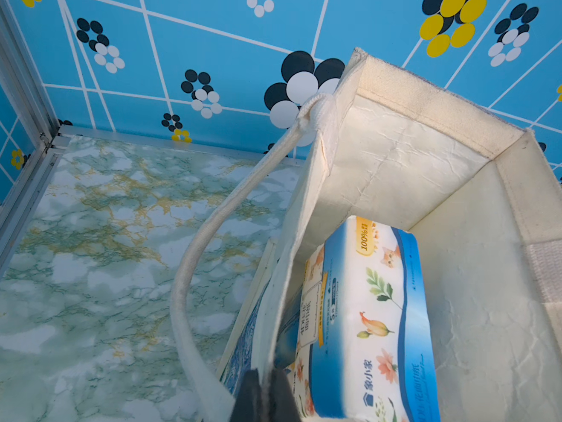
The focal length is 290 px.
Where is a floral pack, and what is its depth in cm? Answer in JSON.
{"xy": [363, 373], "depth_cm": 17.4}
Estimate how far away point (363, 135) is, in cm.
24.5
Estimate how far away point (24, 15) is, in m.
0.41
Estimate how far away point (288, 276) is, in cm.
11.7
